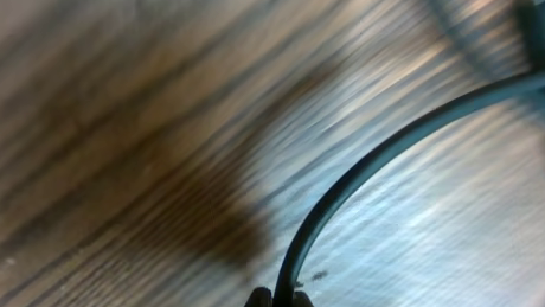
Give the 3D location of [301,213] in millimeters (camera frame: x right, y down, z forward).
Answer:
(8, 17, 104)

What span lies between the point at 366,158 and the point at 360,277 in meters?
0.039

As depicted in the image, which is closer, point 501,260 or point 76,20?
point 76,20

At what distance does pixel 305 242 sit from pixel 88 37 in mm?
68

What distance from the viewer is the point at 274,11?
0.287ft

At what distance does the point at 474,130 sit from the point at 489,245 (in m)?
0.041

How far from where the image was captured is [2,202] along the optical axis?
91 millimetres

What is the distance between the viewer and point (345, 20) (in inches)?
3.57

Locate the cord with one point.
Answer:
[365,167]

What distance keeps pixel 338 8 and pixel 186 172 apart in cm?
5.3

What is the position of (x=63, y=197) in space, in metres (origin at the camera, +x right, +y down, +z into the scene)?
(-0.050, 0.011, 0.093)

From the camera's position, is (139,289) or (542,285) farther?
(542,285)

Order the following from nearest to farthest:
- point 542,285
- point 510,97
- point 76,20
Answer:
point 76,20 < point 510,97 < point 542,285

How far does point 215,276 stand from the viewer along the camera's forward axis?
106mm

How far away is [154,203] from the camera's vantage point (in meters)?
0.097

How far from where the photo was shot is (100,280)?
0.332ft

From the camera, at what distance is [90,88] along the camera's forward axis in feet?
0.284

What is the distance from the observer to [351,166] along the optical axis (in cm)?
10.2
